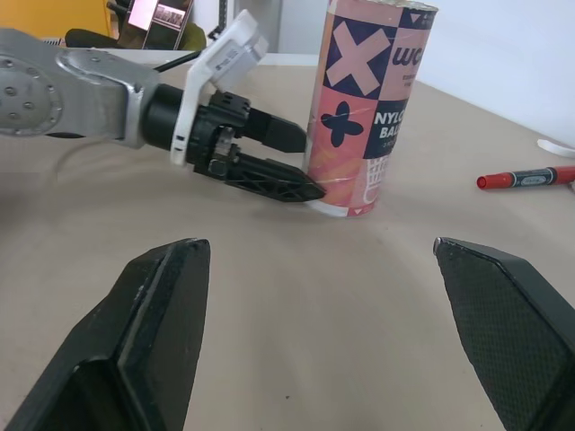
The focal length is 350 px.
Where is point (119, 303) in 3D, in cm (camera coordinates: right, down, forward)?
(-3.0, 1.5, 6.1)

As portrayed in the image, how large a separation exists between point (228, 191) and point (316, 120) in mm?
93

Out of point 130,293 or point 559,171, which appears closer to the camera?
point 130,293

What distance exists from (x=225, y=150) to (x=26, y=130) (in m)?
0.13

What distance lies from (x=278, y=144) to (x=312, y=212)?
0.278 ft

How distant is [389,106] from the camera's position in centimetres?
22.7

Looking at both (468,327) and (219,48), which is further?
(219,48)

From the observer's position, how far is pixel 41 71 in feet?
0.69

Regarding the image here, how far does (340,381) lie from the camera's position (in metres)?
0.16

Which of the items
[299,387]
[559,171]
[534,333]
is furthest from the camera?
[559,171]

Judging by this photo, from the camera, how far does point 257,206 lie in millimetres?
276

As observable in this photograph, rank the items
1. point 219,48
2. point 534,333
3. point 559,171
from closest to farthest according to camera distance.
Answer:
1. point 534,333
2. point 219,48
3. point 559,171

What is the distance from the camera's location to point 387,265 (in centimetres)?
23.5

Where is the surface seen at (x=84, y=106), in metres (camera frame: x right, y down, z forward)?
(-0.137, -0.074, 0.232)

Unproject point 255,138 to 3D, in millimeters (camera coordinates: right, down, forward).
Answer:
(-31, -71, 321)

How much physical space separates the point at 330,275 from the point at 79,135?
0.21 meters

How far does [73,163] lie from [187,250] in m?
0.28

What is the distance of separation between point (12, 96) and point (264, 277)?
18.9 centimetres

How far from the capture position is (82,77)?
0.22m

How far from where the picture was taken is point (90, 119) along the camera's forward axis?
9.41 inches

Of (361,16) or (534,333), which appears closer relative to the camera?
(534,333)

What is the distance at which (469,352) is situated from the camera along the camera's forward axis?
8.4 centimetres

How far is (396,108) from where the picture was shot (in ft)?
0.76
